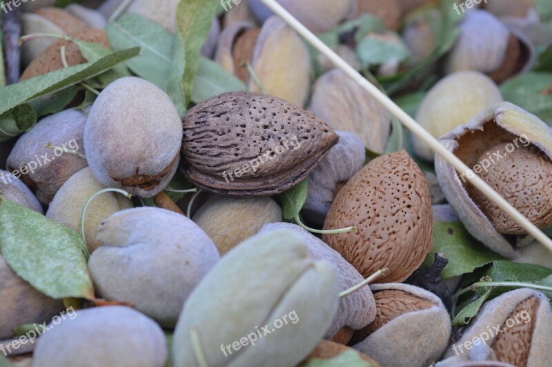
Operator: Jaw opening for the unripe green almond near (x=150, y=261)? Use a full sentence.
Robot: The estimated width of the unripe green almond near (x=150, y=261) is 25 mm.
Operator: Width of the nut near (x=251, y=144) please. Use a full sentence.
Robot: The width of the nut near (x=251, y=144) is 24 mm.
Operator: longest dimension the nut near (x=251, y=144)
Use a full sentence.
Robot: The length of the nut near (x=251, y=144) is about 37 mm.
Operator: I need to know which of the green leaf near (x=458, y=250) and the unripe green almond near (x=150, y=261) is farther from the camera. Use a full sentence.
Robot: From the camera's viewpoint, the farther of the green leaf near (x=458, y=250) and the unripe green almond near (x=150, y=261) is the green leaf.
